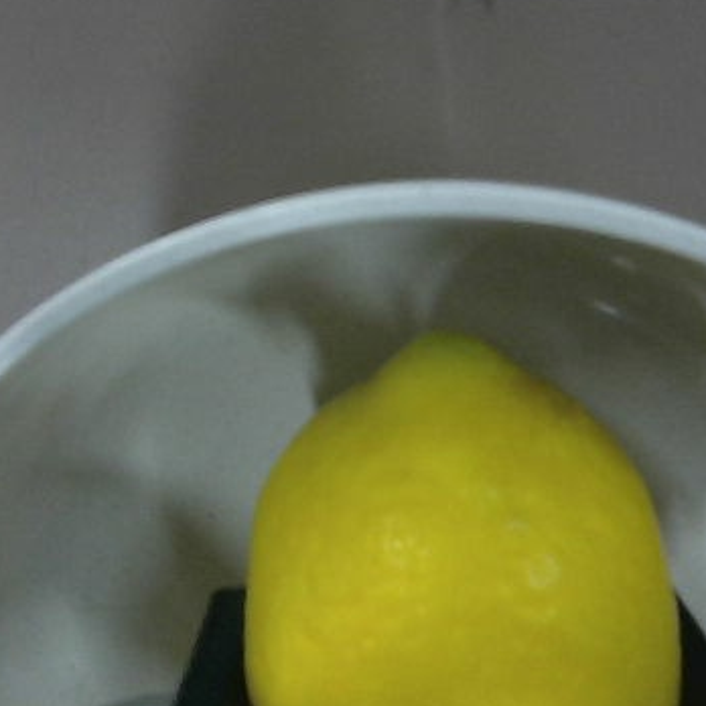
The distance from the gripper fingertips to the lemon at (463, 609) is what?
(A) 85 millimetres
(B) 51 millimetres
B

